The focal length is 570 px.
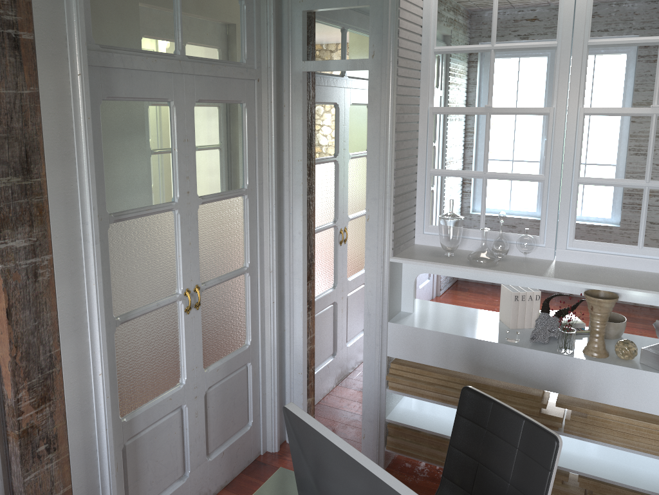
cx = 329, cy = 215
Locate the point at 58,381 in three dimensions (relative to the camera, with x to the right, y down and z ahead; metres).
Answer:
(-0.93, 0.57, 1.97)

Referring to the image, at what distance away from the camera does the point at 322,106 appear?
3.56 metres

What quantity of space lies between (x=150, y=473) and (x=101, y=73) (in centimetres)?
169

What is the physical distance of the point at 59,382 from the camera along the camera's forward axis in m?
1.97

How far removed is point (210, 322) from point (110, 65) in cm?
129

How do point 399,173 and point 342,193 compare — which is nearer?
point 399,173

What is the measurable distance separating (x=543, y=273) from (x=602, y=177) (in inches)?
21.8

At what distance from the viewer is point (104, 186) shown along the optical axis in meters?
2.12

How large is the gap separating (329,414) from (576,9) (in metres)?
2.73

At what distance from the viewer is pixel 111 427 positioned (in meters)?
2.16

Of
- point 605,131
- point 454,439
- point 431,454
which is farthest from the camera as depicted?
point 431,454

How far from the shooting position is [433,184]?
10.2ft

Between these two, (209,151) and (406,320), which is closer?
(209,151)

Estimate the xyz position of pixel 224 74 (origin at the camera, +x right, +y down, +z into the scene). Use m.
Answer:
(-0.49, -0.66, 2.65)

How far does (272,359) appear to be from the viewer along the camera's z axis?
318 cm

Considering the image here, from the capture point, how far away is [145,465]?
2.46m

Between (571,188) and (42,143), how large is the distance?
230cm

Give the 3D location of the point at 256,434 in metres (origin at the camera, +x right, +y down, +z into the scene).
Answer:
(-0.41, 1.23, 3.20)

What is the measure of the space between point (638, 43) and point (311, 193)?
177 cm

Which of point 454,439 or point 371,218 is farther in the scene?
point 371,218

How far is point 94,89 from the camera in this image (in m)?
2.04

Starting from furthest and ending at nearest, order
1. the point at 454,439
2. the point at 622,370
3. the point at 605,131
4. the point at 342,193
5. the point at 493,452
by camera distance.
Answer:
the point at 342,193 → the point at 605,131 → the point at 622,370 → the point at 454,439 → the point at 493,452

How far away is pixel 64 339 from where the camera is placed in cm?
197
